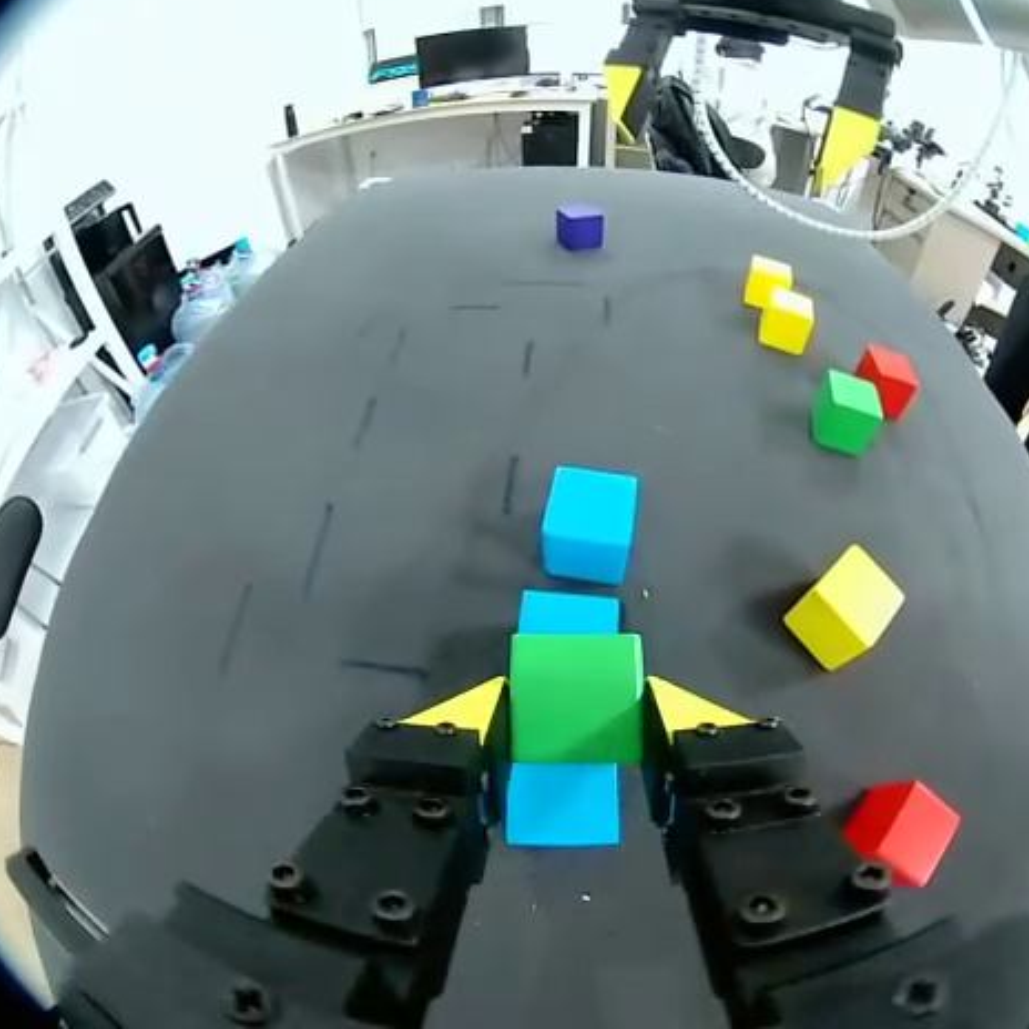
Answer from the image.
Question: Does the yellow cube near 848,608 fall inside the right half of the frame?
Answer: yes

Question: Swinging the camera right or left: which one points it more away from the red cube near 888,369?
Answer: left

Question: If you set aside whichever of the yellow cube near 848,608 and the red cube near 888,369 is farther from the camera, is the red cube near 888,369 what remains?
Answer: no

Question: If this photo were turned upside down, would the green cube near 577,684 show up to the left or right of the yellow cube near 848,608?
Answer: right

Question: Suppose a laser rangefinder on the camera measures both. Which reflection returns sooner, the red cube near 888,369 or the yellow cube near 848,608?
Answer: the yellow cube

